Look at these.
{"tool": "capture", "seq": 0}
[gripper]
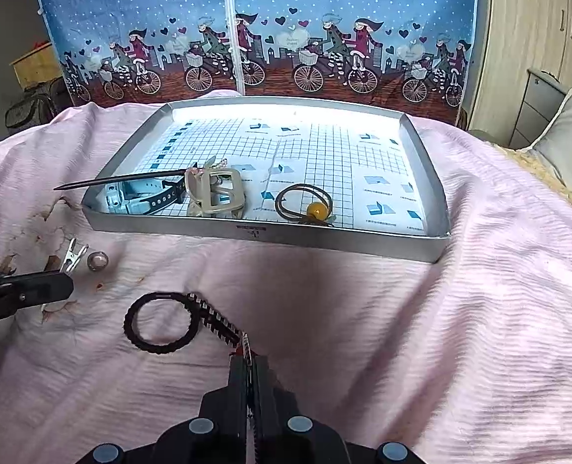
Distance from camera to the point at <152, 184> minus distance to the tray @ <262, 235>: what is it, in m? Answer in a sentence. The extra depth of the point at <152, 184> over the tray @ <262, 235> is 0.042 m.
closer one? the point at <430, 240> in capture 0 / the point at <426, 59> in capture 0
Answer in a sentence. Between the point at <430, 240> in capture 0 and the point at <426, 59> in capture 0, the one that comes first in depth is the point at <430, 240> in capture 0.
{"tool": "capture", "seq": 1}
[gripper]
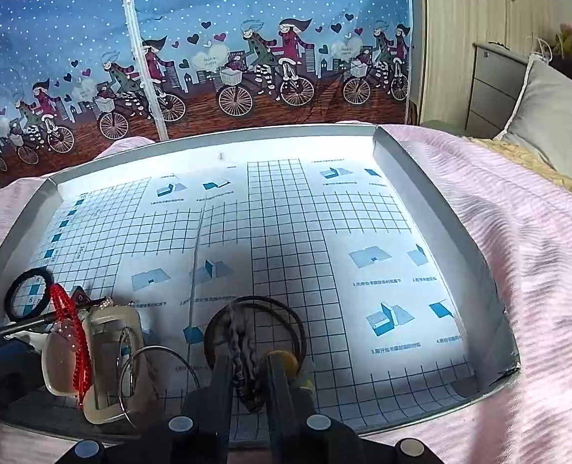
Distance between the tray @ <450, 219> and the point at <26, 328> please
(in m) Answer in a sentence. Measured point to point, the tray @ <450, 219> and the point at <26, 328> are 0.276 m apart.
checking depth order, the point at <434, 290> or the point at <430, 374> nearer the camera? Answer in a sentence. Between the point at <434, 290> and the point at <430, 374>, the one more in the foreground is the point at <430, 374>.
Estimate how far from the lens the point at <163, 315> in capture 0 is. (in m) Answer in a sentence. The point at <163, 315> in capture 0 lies at roughly 0.205 m from the camera.
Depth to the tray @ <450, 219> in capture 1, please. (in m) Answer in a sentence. By my estimate, the tray @ <450, 219> in capture 1 is 0.183 m from the camera.
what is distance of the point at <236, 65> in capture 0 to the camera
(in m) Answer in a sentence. Looking through the camera, the point at <236, 65> in capture 0 is about 0.902 m away.
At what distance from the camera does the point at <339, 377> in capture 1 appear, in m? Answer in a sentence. The point at <339, 377> in capture 1 appears at a camera distance of 0.138 m.
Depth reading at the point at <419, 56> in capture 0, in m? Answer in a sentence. The point at <419, 56> in capture 0 appears at a camera distance of 0.806 m.
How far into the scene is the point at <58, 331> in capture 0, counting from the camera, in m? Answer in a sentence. The camera is separated from the point at <58, 331> in capture 0 by 0.189 m.
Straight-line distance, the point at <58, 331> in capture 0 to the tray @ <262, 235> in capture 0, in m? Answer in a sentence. Measured in 3D, the distance from the point at <58, 331> in capture 0 to the tray @ <262, 235> in capture 0 is 0.192 m.
